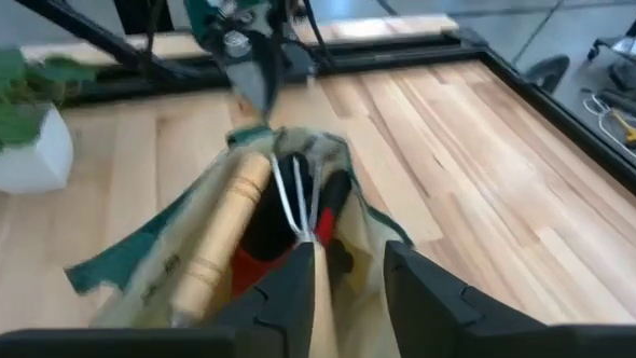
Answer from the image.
The TCP must translate sideways to align with the white pot seen at (25, 151), by 270mm to the left.
The distance from the camera to the white pot seen at (25, 151) is 306mm.
